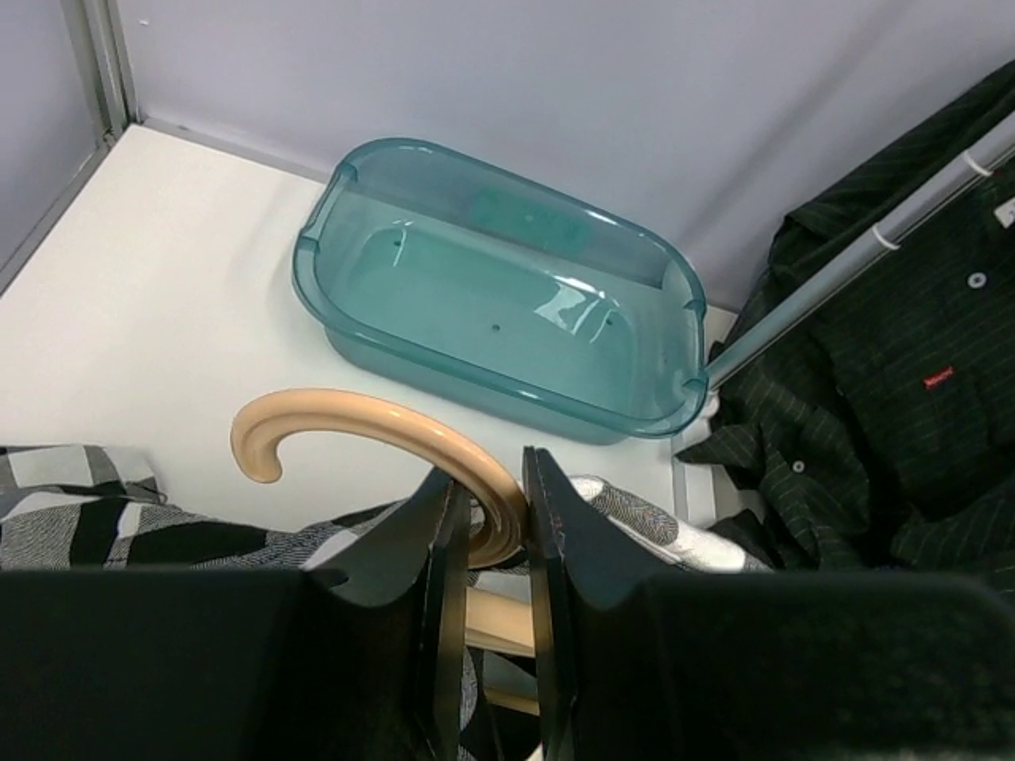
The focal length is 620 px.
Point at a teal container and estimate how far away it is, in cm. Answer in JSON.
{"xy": [470, 284], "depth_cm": 63.0}
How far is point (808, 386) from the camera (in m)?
0.60
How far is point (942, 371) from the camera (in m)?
0.48
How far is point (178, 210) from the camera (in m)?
0.56
